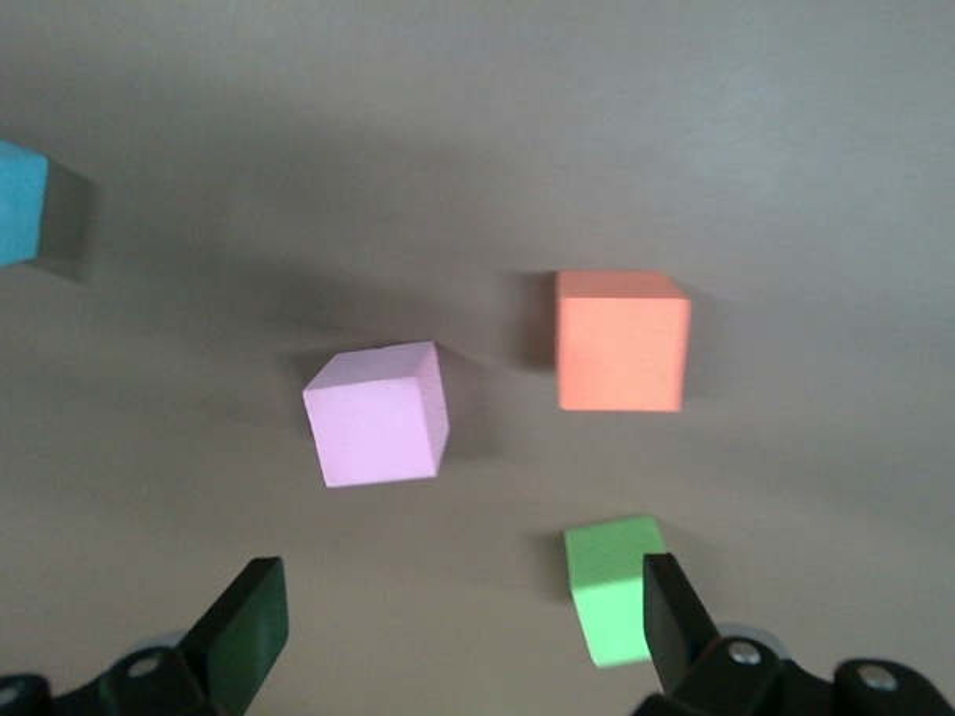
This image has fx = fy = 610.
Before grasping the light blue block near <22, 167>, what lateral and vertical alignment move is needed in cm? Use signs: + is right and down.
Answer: [-25.4, -13.5]
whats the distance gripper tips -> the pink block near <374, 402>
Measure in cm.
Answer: 16.4
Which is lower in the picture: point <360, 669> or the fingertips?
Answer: point <360, 669>
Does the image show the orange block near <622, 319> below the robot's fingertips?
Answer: no
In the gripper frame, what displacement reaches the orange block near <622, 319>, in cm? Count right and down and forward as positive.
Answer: [+6.9, -5.5, +14.0]
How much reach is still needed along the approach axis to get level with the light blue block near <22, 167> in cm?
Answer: 18.7
